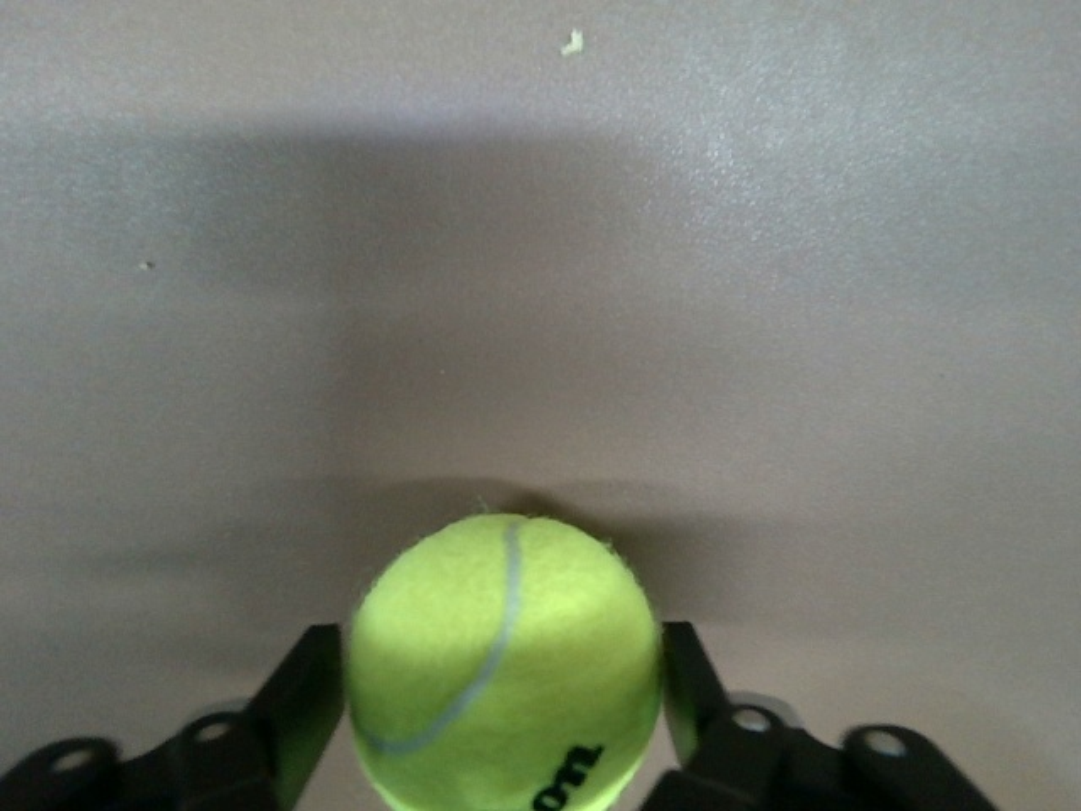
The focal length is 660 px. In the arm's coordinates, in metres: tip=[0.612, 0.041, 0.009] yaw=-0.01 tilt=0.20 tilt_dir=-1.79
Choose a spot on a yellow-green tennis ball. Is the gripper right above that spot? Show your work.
Yellow-green tennis ball: pixel (504, 668)
Spot straight below the gripper: (506, 614)
Gap right in the image ≈ 0.005 m
Gap up in the image ≈ 0.025 m (measured parallel to the ground, though from here the point appears below the landing spot)
Image right, in the arm's axes = (cos(yaw), sin(yaw)) = (cos(-0.01), sin(-0.01)) = (1.000, -0.010)
Image up, in the arm's axes = (-sin(yaw), cos(yaw)) = (0.010, 1.000)
Move = gap right · image right + gap up · image up = 0.005 · (1.000, -0.010) + 0.025 · (0.010, 1.000) = (0.005, 0.025) m
Goal = tip + move = (0.612, 0.041) + (0.005, 0.025) = (0.617, 0.066) m
Distance to move = √(0.005² + 0.025²) = 0.025 m
Lined up (within 0.02 m)? 0.025 ≥ 0.02, so no
